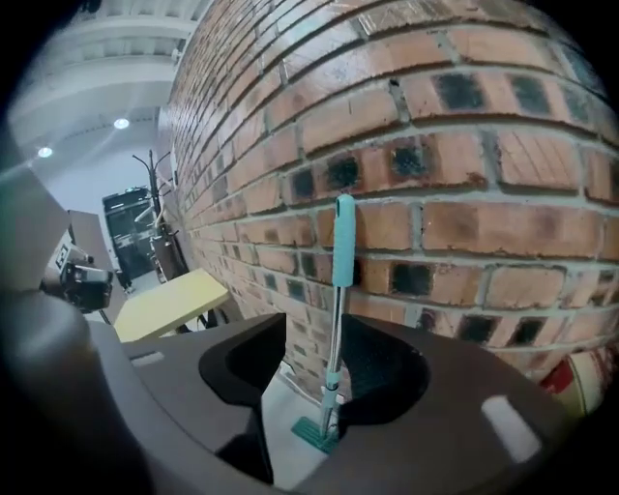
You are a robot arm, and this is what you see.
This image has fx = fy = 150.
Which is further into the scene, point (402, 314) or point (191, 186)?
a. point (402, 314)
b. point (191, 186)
b
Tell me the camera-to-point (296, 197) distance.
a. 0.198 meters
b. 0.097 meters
a
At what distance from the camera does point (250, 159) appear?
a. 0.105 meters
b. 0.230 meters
b
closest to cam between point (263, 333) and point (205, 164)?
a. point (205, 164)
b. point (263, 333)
b
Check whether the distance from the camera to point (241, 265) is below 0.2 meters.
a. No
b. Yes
a
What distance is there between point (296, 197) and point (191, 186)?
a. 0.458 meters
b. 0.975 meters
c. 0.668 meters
c
